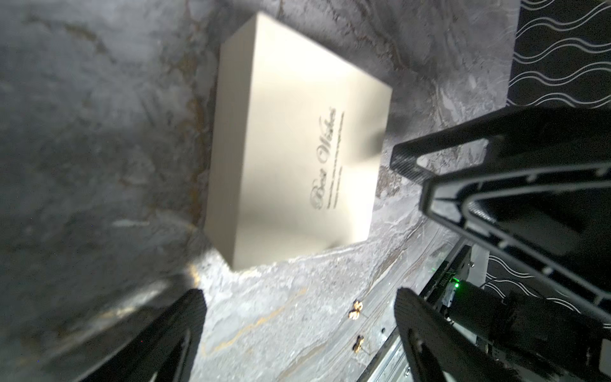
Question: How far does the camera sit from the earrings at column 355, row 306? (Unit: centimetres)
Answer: 19.5 cm.

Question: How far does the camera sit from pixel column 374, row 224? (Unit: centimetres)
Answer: 19.1 cm.

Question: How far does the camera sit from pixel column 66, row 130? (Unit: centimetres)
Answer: 6.7 cm.

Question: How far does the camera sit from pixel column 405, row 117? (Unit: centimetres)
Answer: 19.2 cm.

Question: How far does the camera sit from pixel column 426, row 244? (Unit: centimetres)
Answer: 28.1 cm.

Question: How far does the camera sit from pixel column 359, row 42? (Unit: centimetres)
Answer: 14.0 cm.

